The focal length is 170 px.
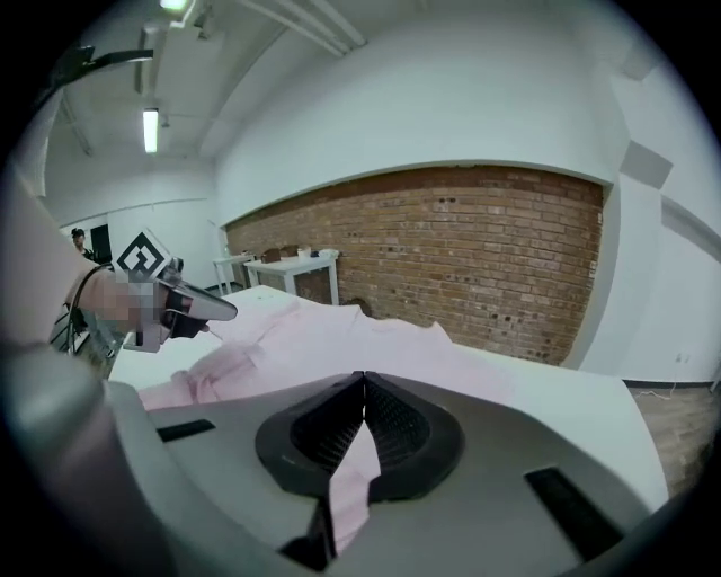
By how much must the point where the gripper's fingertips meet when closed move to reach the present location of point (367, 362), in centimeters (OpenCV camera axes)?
(1.2, 6.1, 15.6)

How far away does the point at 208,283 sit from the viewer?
10.119 ft

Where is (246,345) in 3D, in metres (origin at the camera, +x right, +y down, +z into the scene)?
(-0.234, 0.106, 0.288)

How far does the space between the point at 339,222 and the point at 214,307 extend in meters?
1.459

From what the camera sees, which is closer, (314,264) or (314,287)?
(314,264)

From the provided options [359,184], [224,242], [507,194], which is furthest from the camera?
[224,242]

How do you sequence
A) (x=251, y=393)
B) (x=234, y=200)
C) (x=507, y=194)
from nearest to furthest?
(x=251, y=393), (x=507, y=194), (x=234, y=200)

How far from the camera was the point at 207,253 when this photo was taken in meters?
2.966

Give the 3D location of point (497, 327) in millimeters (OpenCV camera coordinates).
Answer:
(964, 259, 1037)

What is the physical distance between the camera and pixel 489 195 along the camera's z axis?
33.28 inches

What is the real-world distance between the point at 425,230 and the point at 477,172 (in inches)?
20.63

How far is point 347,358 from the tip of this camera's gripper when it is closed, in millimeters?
175

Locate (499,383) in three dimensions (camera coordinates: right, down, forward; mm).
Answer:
(193, 131, 187)

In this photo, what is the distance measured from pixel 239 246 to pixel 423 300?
345.3 cm

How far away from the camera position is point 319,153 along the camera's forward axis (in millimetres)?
1225

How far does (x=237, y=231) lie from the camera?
108.91 inches

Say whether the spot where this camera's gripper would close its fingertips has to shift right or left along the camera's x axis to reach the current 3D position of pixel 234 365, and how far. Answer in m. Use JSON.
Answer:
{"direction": "left", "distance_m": 0.215}

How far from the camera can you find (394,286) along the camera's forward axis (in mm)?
1397

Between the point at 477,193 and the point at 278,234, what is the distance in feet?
7.153

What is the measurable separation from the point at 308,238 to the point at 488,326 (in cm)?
187.4

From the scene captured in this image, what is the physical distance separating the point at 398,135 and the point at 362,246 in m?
0.890

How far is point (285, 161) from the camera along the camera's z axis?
56.98 inches

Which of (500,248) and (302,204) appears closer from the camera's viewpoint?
(500,248)

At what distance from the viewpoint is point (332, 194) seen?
144.2cm

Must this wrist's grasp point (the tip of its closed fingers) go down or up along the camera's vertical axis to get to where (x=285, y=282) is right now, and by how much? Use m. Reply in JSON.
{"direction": "up", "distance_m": 0.123}

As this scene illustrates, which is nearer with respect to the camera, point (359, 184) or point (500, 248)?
point (500, 248)

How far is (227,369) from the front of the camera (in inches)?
8.85
